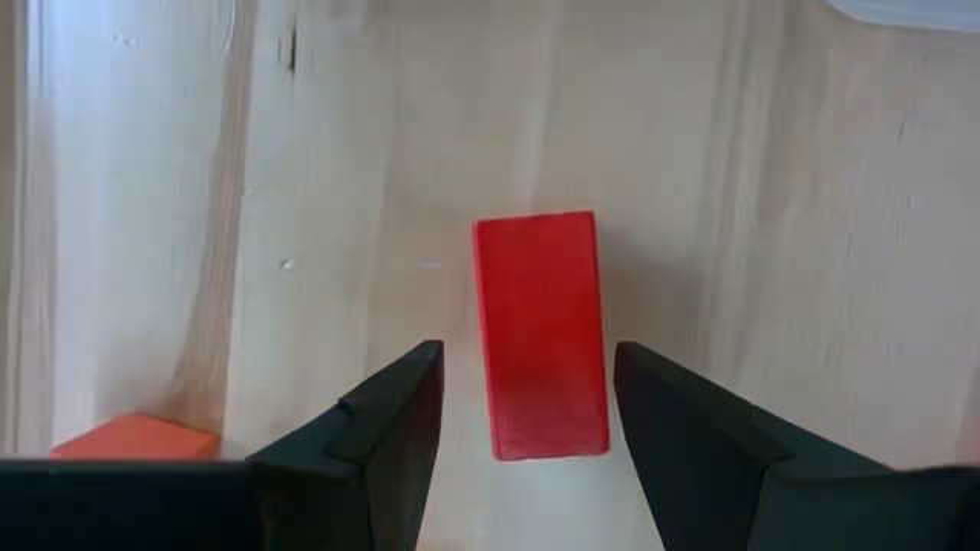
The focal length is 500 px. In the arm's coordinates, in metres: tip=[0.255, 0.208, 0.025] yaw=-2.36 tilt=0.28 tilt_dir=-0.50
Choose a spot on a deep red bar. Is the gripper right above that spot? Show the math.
Deep red bar: pixel (536, 334)
Spot straight below the gripper: (539, 356)
Offset right in the picture ≈ -0.001 m
Offset up in the picture ≈ 0.005 m
Picture right, in the arm's axes = (cos(yaw), sin(yaw)) = (cos(-2.36), sin(-2.36)) = (-0.710, -0.704)
Picture up, in the arm's axes = (-sin(yaw), cos(yaw)) = (0.704, -0.710)
Move = offset right × picture right + offset up × picture up = -0.001 × (-0.710, -0.704) + 0.005 × (0.704, -0.710) = (0.004, -0.003) m
New position = tip + move = (0.255, 0.208) + (0.004, -0.003) = (0.259, 0.205) m
Distance to move = √(0.004² + (-0.003)²) = 0.005 m
Lined up (within 0.02 m)? 0.005 < 0.02, so yes
